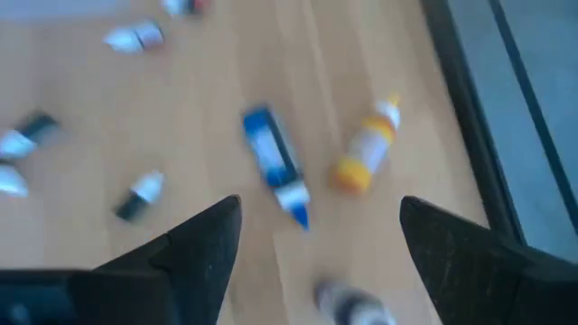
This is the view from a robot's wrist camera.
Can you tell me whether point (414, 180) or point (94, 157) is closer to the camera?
point (94, 157)
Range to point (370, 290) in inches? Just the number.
11.5
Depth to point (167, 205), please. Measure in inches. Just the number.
10.5
